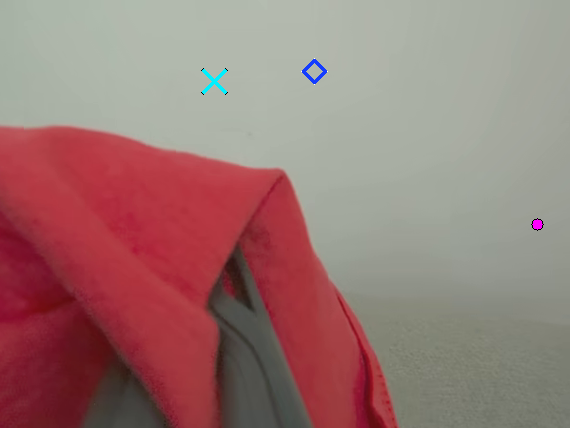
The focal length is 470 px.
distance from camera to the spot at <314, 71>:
61.4cm
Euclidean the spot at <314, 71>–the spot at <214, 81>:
13.3cm
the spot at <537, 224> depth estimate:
70.7cm
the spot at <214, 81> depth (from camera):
61.9cm
